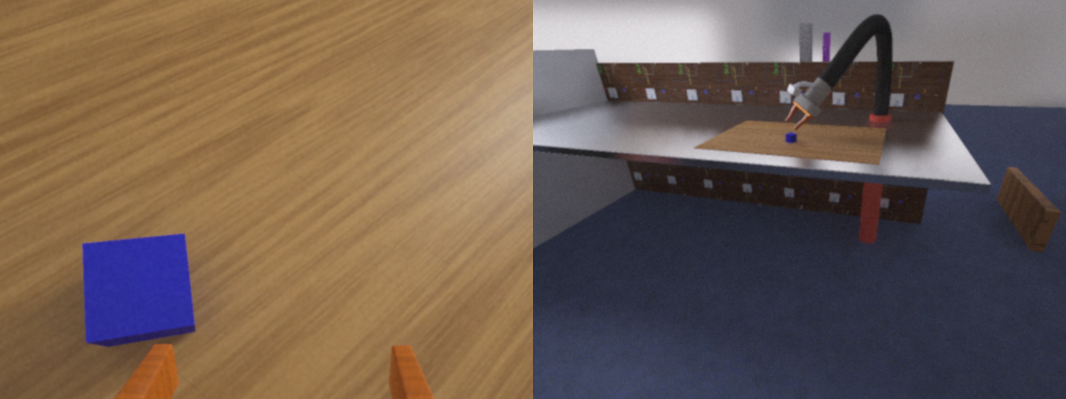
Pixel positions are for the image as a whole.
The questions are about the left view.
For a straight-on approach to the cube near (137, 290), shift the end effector 4.3cm to the left and 1.1cm up.
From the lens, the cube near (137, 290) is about 11.3cm away.
